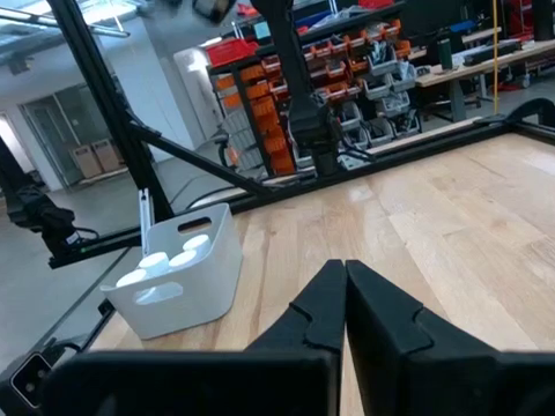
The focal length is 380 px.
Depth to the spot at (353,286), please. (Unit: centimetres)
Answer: 8 centimeters.
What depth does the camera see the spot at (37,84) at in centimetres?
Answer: 532 centimeters.
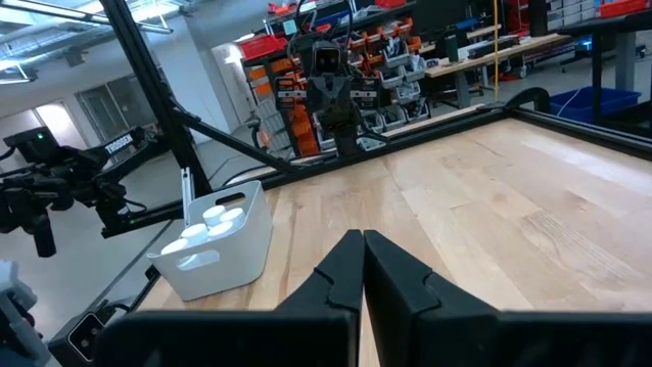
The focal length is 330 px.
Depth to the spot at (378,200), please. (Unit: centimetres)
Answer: 56 centimeters.
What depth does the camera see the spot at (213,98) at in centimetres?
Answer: 542 centimeters.
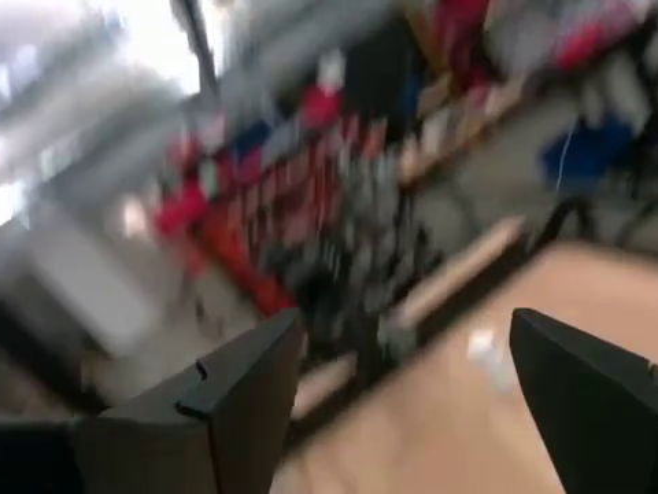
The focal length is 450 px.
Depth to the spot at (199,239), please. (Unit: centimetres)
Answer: 280 centimeters.
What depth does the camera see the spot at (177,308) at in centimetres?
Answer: 396 centimeters.
